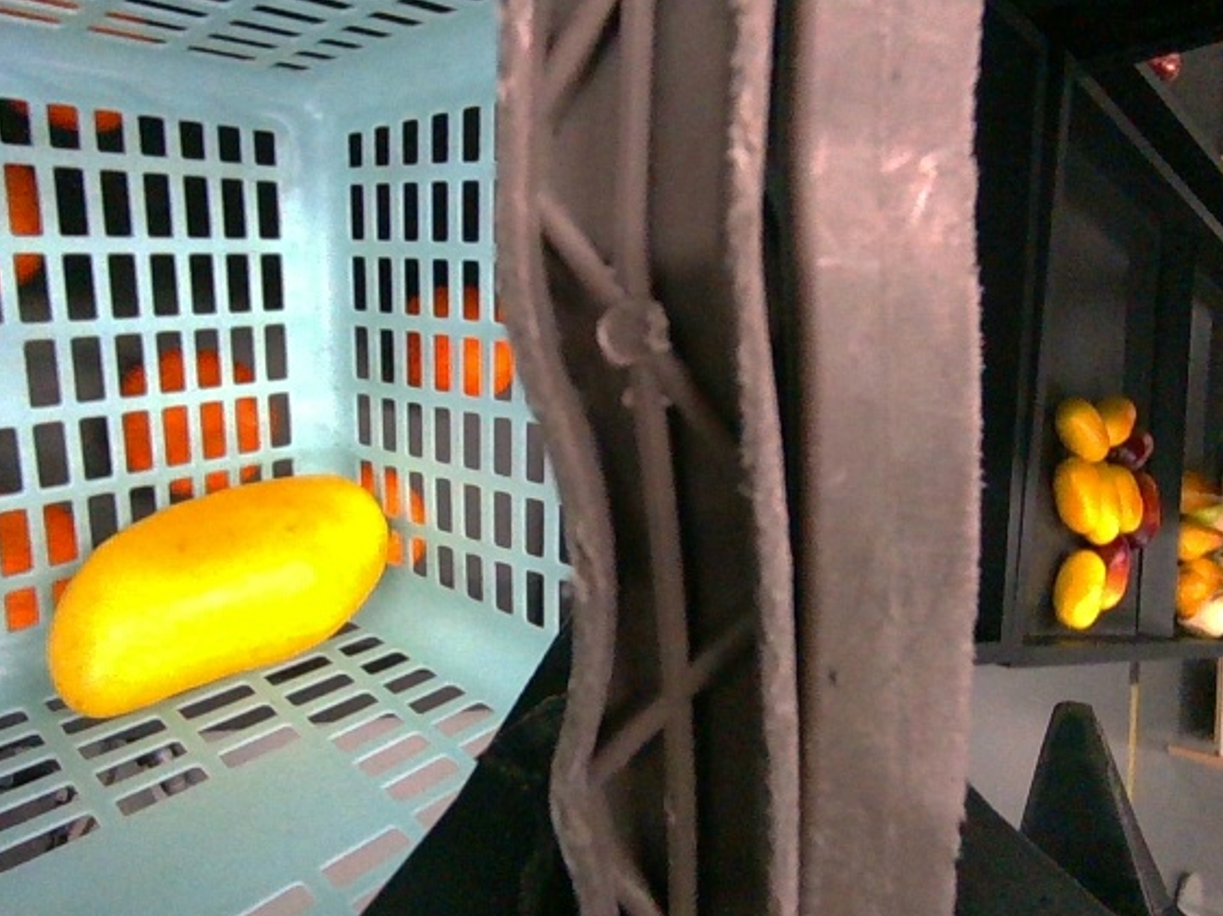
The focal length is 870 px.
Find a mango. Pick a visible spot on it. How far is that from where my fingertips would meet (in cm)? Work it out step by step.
Where the fingertips would meet: pixel (688, 621), depth ≈ 10.2 cm
Mango: pixel (218, 590), depth ≈ 27.7 cm
Ahead = object depth − fingertip depth = 27.7 − 10.2 = 17.5 cm
Right of the fingertips ≈ -13.5 cm
Down from the fingertips ≈ 2.8 cm
Distance = √(ahead² + right² + down²) = √(17.5² + (-13.5)² + 2.8²) = 22.3 cm
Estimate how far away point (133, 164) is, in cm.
28.4
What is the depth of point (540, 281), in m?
0.074
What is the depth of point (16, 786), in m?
0.247
